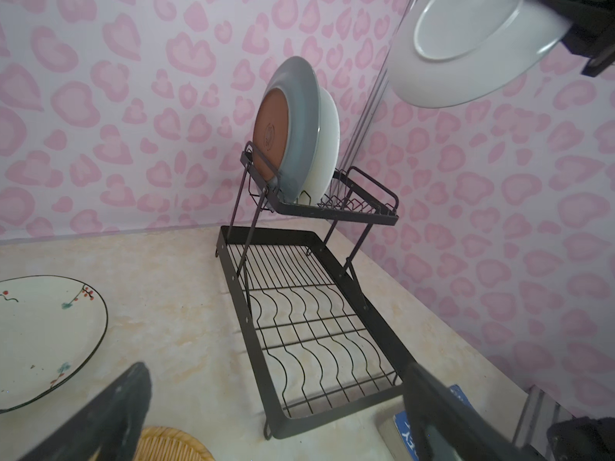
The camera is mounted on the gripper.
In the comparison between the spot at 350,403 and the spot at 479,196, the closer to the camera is the spot at 350,403.
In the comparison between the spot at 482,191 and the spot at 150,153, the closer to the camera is the spot at 150,153.
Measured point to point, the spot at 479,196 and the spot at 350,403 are 62.5 cm apart.
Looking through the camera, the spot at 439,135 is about 80.0 cm away.
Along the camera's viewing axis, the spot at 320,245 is 71.8 cm out.
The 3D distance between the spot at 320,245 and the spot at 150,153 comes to 46.7 cm.
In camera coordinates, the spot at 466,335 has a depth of 78.9 cm.
